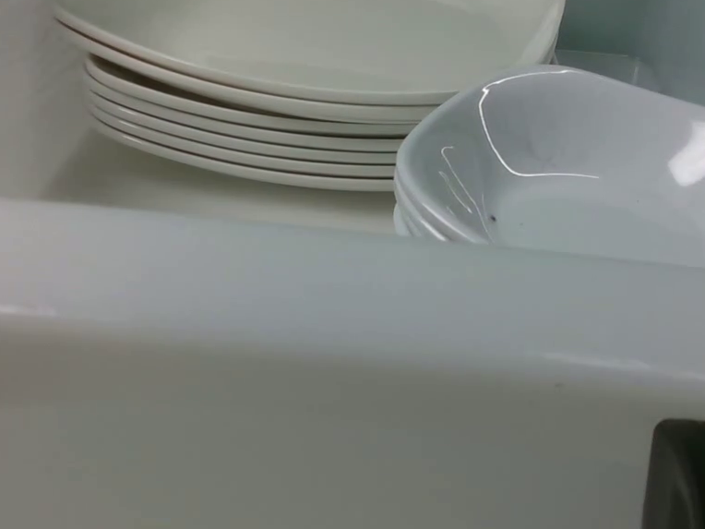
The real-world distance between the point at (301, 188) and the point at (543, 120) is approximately 16.1 centimeters.
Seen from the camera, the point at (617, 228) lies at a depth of 27.7 centimeters.
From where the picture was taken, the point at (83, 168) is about 43.6 centimeters away.
